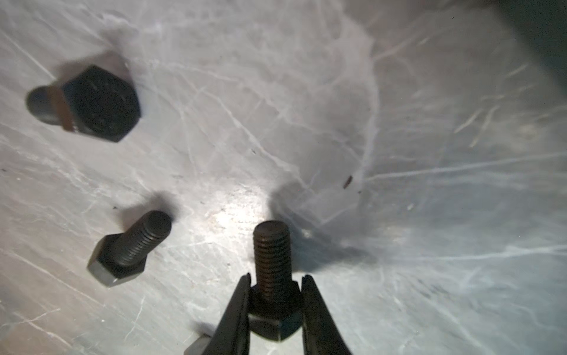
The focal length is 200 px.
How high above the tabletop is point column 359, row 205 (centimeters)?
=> 0.0 centimeters
